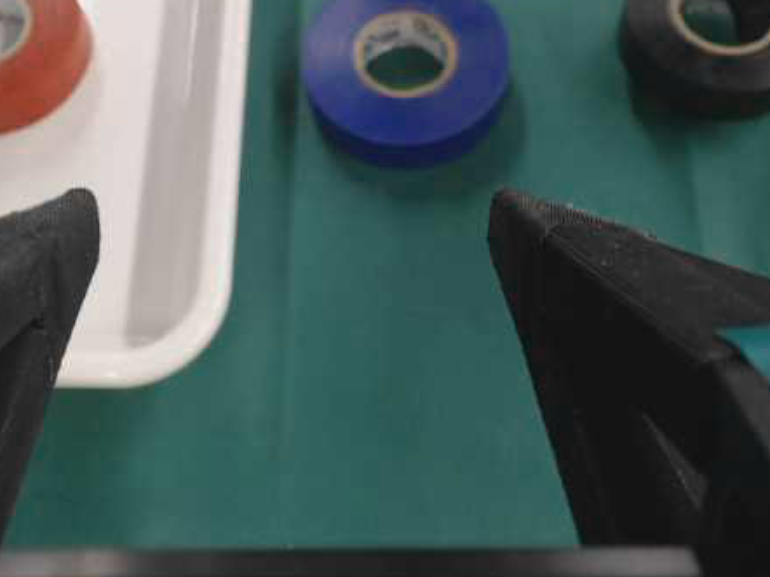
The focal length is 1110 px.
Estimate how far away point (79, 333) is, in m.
0.378
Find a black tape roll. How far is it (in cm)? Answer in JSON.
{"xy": [706, 77], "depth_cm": 38.0}
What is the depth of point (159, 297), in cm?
38.1
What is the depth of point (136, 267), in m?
0.387
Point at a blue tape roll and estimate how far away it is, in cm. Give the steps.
Position in the image: (420, 128)
Endpoints: (303, 68), (507, 68)
Size in the image = 507 − 303 = 204 px
Actual size ≈ 7.2 cm
Depth = focal length × actual size ÷ size in the image = 1110 × 7.2 ÷ 204 = 39.2 cm
